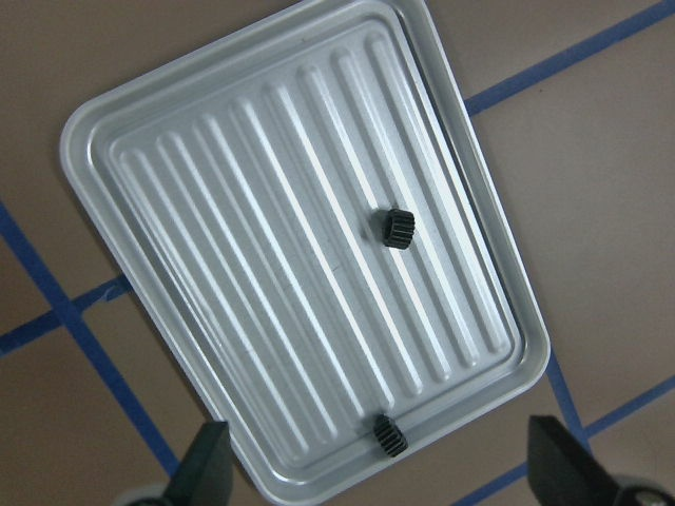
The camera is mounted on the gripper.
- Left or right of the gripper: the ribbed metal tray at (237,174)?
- That's left.
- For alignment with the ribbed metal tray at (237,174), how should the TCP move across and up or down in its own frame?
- You'd move 6.7 cm to the left and 8.8 cm up.
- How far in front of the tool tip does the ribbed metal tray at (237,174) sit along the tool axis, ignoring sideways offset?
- I'd say 11.6 cm.
